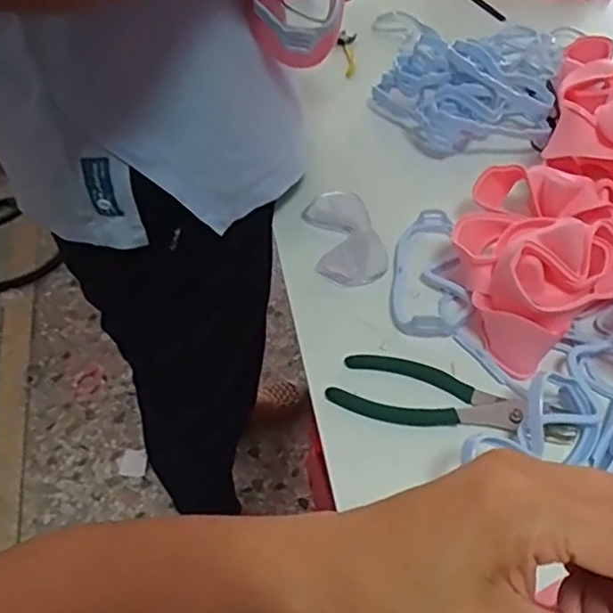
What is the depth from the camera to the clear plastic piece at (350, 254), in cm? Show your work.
Edges: (331, 191), (357, 286)
Real span parallel to the image plane ≈ 10.4 cm
Span in pixels = √((357 − 331)² + (286 − 191)²) = 98 px
Focal length ≈ 630 px
Depth = focal length × real span ÷ span in pixels = 630 × 10.4 ÷ 98 = 66.9 cm
